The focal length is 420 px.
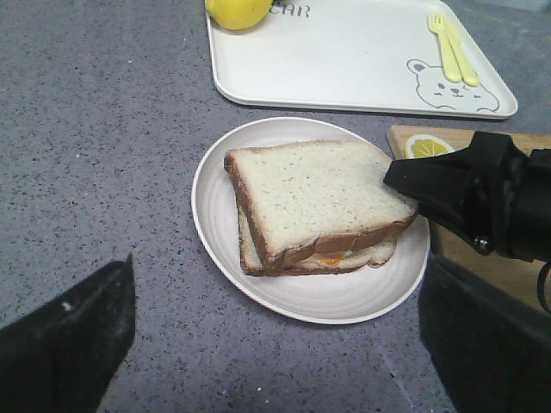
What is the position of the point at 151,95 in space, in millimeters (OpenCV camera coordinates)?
(-121, -90, 413)

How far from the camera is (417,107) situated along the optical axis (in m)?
0.481

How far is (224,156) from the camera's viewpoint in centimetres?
36.5

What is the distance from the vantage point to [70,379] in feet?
0.247

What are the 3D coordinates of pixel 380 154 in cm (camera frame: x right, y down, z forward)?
(8.9, -2.8, 36.3)

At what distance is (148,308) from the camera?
0.288 meters

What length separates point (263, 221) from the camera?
29.5cm

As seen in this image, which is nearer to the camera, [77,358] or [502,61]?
[77,358]

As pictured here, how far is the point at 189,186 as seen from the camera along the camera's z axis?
358 millimetres

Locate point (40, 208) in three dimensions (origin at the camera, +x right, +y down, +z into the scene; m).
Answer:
(-0.175, 0.016, 0.315)

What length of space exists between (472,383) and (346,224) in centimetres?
21.7

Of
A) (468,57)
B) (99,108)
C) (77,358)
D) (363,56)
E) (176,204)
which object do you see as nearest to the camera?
(77,358)

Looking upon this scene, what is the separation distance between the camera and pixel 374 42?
0.561 meters

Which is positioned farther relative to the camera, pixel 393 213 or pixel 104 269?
pixel 393 213

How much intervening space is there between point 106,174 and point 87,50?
163 millimetres

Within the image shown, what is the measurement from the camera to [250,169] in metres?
0.326

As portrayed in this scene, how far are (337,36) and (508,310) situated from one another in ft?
1.700

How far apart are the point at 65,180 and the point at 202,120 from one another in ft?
0.438

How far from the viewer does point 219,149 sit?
14.14 inches

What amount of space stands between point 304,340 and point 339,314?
0.102 feet

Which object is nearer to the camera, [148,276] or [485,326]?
[485,326]

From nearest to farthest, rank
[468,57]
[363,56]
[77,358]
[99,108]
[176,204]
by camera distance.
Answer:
[77,358], [176,204], [99,108], [363,56], [468,57]

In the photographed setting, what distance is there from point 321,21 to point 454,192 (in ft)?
1.213
